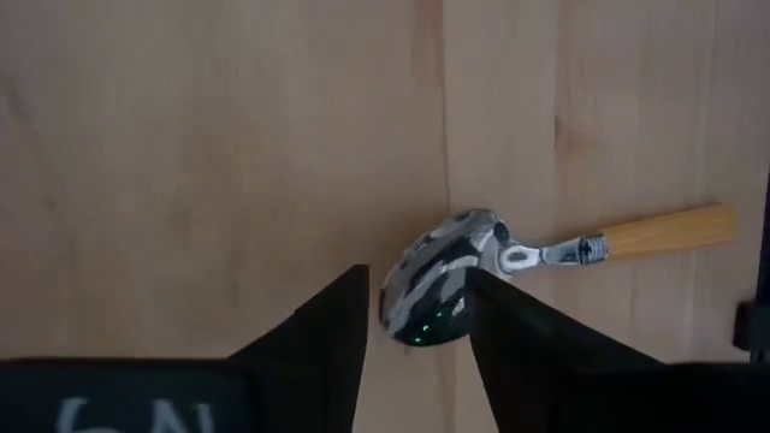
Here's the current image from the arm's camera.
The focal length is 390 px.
To guard the spoon located at (x=424, y=312) against a sideways collision with the handle located at (x=704, y=226), on which side of the spoon located at (x=424, y=312) should a bumper go, left or right?
Right
Pulled directly away from the camera, would the spoon located at (x=424, y=312) lead the way ahead of the handle located at (x=704, y=226)?
No
Turn the picture upside down. Is the spoon located at (x=424, y=312) now to the right or left of the handle located at (x=704, y=226)?
Right
First claim: the handle located at (x=704, y=226) is not nearer the camera than the spoon located at (x=424, y=312). Second claim: the spoon located at (x=424, y=312) is not nearer the camera than the handle located at (x=704, y=226). Which is mistaken, the second claim or the first claim?
The second claim
